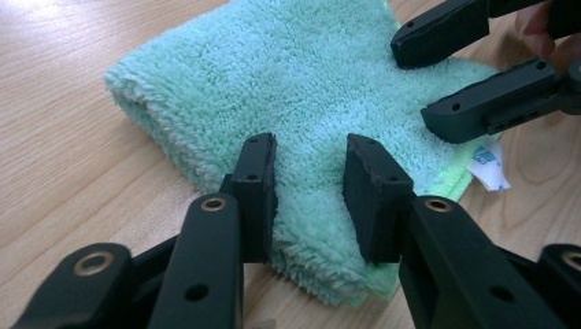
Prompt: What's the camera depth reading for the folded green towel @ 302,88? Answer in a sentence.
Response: The folded green towel @ 302,88 has a depth from the camera of 108 mm.

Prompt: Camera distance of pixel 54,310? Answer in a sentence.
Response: Seen from the camera, pixel 54,310 lies at a depth of 45 mm.

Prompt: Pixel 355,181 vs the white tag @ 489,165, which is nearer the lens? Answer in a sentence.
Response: Between pixel 355,181 and the white tag @ 489,165, the one that comes first in depth is pixel 355,181.

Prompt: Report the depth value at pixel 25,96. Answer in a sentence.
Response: The distance between the lens and pixel 25,96 is 124 mm.

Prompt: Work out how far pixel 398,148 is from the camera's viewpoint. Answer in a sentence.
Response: Pixel 398,148 is at a depth of 106 mm.

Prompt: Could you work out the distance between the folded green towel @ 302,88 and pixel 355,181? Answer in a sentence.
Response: The direct distance between the folded green towel @ 302,88 and pixel 355,181 works out to 42 mm.

